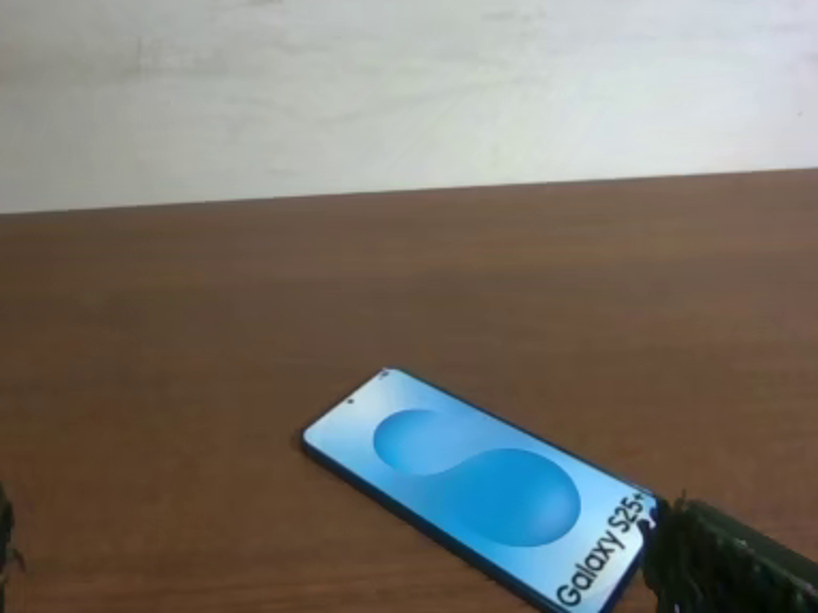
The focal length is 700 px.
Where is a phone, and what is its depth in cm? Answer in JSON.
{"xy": [505, 498], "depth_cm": 30.6}
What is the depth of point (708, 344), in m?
0.409
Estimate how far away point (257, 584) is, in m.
0.284
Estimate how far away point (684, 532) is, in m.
0.090
